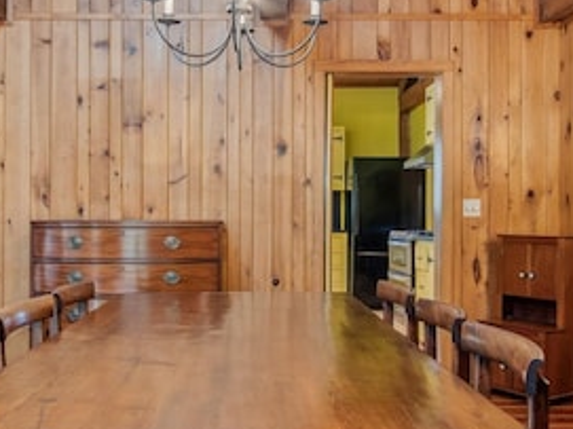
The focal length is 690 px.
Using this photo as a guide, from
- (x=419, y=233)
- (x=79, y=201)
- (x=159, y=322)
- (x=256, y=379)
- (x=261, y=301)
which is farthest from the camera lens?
(x=419, y=233)

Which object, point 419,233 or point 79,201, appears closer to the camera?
point 79,201

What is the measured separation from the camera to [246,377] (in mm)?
1337

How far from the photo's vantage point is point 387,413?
1.12 meters

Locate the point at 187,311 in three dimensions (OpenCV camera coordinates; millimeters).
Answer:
(-327, 318, 2209)

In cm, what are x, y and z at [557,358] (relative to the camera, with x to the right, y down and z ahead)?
(154, 83, 401)

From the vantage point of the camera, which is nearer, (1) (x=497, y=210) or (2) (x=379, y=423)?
(2) (x=379, y=423)

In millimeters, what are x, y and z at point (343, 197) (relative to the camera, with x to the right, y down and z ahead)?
(664, -194, 8274)

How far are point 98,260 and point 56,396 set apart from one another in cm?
274

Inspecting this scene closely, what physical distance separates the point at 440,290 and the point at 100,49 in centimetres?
264

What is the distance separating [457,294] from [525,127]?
114cm

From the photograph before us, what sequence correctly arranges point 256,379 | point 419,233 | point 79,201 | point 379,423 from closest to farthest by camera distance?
point 379,423 < point 256,379 < point 79,201 < point 419,233

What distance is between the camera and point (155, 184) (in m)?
4.31

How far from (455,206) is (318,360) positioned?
3.13 meters

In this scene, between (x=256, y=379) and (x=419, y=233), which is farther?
(x=419, y=233)

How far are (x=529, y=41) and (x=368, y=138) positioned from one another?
14.4 feet

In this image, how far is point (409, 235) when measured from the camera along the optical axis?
662 cm

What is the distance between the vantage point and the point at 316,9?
106 inches

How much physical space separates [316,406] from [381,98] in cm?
800

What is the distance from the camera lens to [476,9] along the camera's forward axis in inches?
175

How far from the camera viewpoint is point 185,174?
14.2 ft

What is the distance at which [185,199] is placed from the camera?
432 cm

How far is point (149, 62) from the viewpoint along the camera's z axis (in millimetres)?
4309
